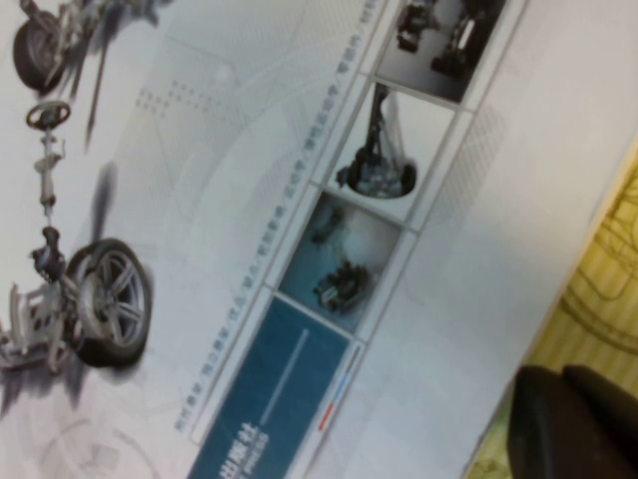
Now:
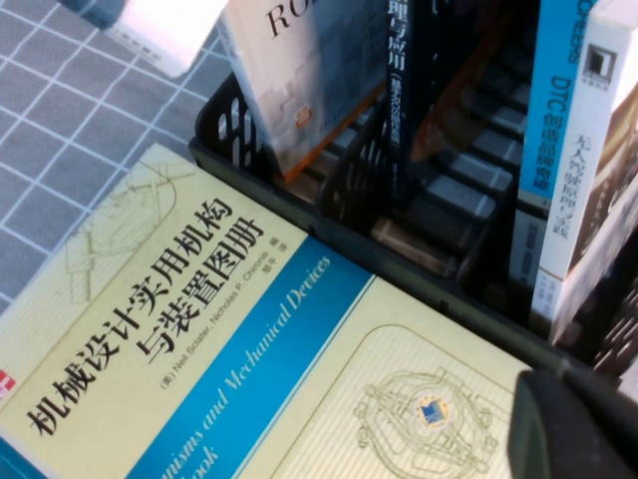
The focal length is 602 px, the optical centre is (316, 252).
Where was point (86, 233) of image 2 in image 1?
out of view
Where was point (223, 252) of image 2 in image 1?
out of view
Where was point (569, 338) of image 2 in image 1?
out of view
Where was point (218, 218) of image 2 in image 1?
out of view
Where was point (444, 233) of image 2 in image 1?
out of view
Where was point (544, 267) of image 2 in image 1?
out of view
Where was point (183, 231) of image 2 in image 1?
out of view
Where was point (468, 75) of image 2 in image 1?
out of view
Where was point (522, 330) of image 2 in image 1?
out of view
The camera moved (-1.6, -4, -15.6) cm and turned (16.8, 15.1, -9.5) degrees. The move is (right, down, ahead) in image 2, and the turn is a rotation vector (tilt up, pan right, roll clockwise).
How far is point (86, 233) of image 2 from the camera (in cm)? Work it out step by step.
Same point in image 1: out of view, so can't triangulate
Depth ≈ 34.8 cm
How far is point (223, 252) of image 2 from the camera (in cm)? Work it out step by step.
Same point in image 1: out of view, so can't triangulate
Depth ≈ 33.7 cm
